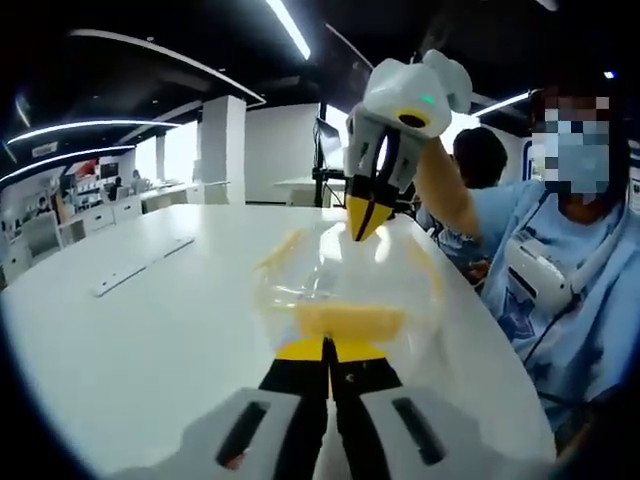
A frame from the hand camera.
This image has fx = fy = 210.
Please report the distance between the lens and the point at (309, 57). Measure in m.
0.677 m

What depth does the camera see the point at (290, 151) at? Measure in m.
4.394 m

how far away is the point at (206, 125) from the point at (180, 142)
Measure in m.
1.413 m

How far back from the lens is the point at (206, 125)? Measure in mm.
3493 mm

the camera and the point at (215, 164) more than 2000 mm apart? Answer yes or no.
yes

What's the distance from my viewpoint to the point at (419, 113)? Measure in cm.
12.9 cm

